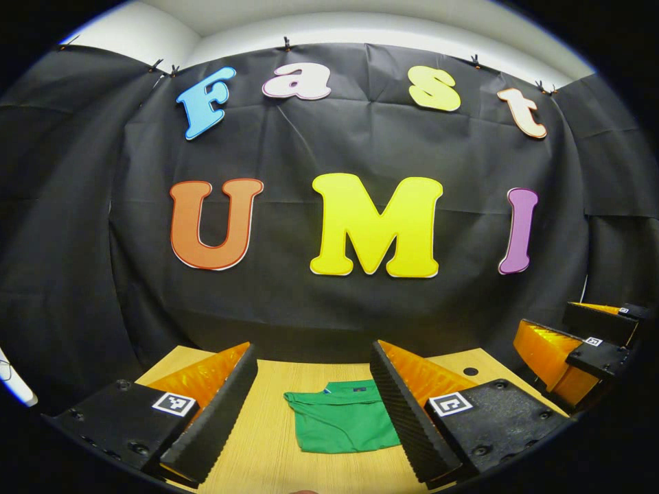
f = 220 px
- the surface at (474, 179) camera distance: 0.488 m
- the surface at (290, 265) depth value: 0.512 m
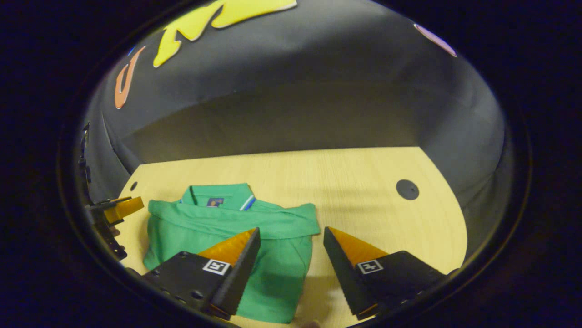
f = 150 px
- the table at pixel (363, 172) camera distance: 0.269 m
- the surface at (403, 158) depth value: 0.284 m
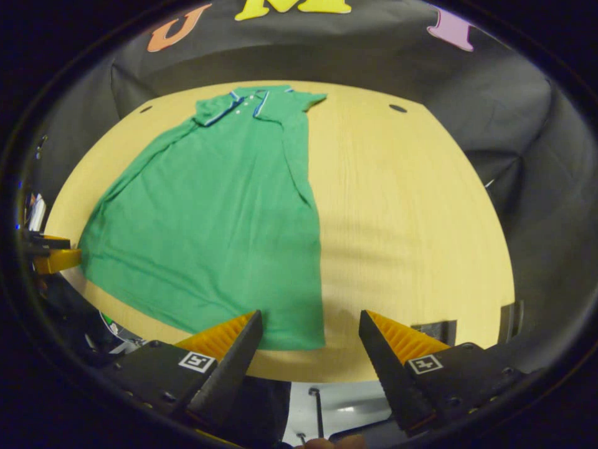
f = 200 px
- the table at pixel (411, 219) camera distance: 0.218 m
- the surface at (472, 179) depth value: 0.279 m
